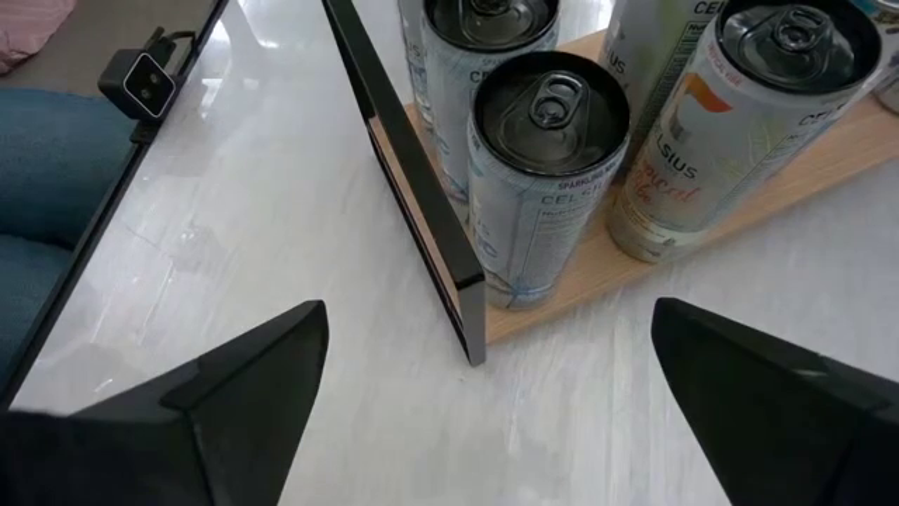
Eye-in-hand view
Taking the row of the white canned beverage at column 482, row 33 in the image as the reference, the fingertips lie below it.
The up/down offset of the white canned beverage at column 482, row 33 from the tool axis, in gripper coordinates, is 7 centimeters up.
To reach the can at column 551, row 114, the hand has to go right.
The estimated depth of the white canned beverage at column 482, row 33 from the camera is 18 centimeters.
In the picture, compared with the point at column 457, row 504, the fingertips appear higher.
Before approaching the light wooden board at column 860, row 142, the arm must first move 29 centimeters to the right and 2 centimeters up.
